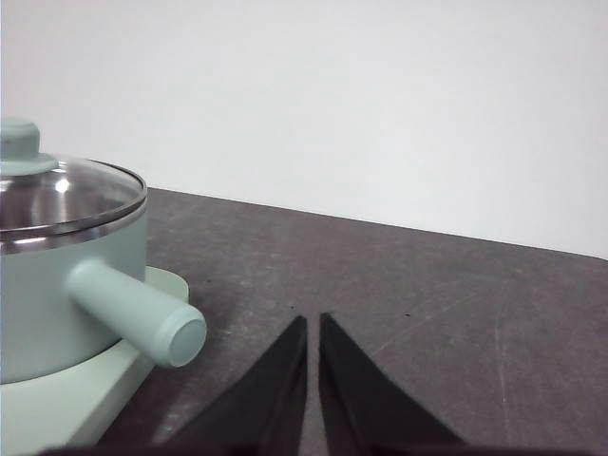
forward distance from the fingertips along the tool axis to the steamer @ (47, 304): 10.2 centimetres
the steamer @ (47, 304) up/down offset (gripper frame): 5.4 centimetres down
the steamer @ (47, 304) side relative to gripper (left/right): left
